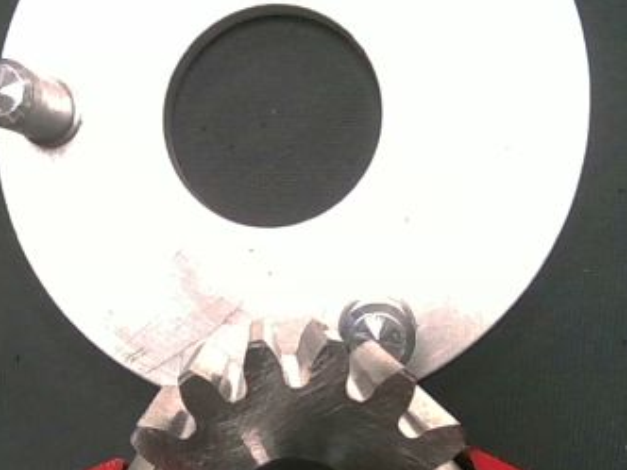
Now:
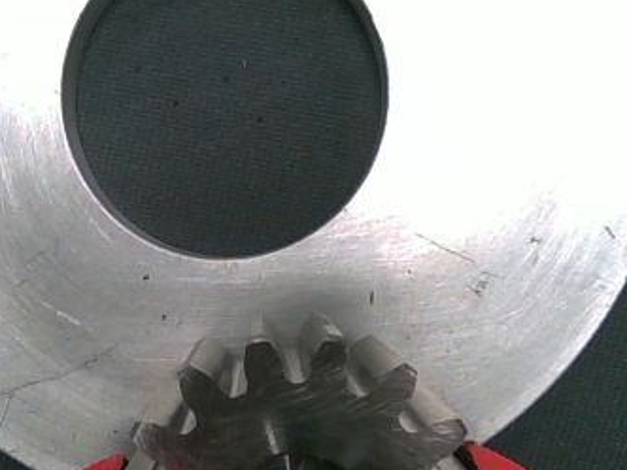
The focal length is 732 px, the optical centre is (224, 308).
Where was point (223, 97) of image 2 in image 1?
[266, 135]
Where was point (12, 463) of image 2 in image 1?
hidden
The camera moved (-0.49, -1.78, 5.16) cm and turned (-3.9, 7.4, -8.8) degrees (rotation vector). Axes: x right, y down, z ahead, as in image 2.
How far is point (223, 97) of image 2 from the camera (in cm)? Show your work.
In image 1: (266, 135)
Lens distortion: small
Without the rotation = (266, 135) rotated by (3.9, -7.4, 8.8) degrees = (202, 83)
Parallax in x = 202 - 223 = -21 px
Pixels from centre = 202 - 224 = -22 px
Depth = (focal length × move right - pixels from centre × move ahead) / parallax = (732 × (-0.49) - (-22) × 5.16) / (-21) = (-358.68 - (-113.52)) / (-21) = -245.16 / (-21) = 11.7 cm
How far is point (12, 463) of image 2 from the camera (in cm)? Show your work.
In image 1: hidden, so can't triangulate
Depth ≈ 12.7 cm
